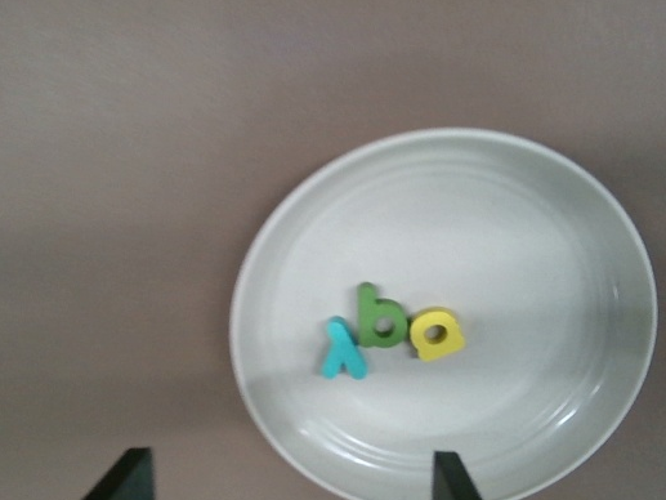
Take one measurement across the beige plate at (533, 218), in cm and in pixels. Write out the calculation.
Real size ≈ 19.8 cm
Edges: (231, 344), (656, 297)
Size in the image = √((656 − 231)² + (344 − 297)²) = 428 px
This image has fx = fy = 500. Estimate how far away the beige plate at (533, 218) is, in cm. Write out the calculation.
Distance = focal length × real size / size in the image = 500 × 19.8 / 428 = 23.1 cm
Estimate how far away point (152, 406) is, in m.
0.28
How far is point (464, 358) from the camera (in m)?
0.26
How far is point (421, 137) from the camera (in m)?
0.21
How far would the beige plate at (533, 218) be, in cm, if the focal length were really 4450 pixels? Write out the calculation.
Distance = focal length × real size / size in the image = 4450 × 19.8 / 428 = 205.9 cm
